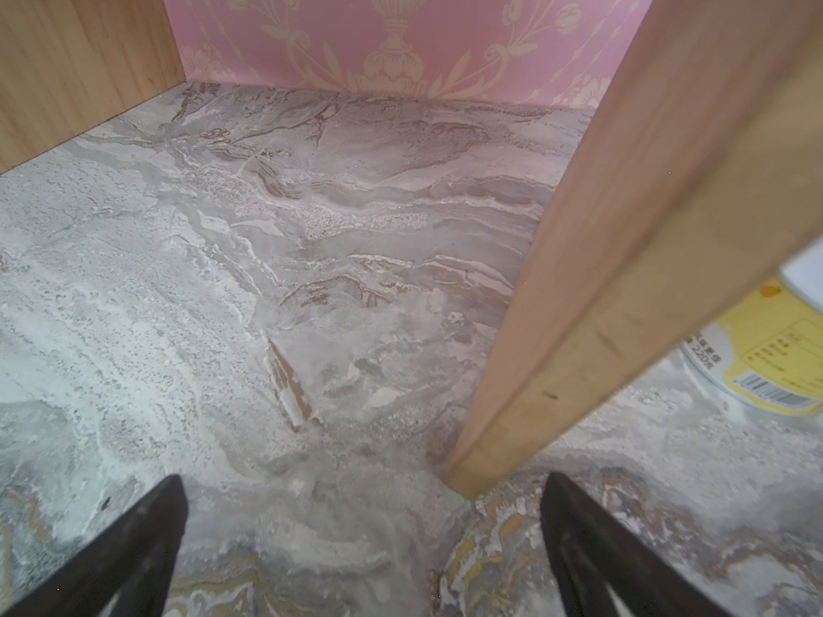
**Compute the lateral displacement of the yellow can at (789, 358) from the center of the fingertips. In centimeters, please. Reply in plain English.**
Something like 19.8 cm right.

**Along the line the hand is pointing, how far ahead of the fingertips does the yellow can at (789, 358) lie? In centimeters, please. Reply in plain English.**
The yellow can at (789, 358) is 7.0 cm ahead.

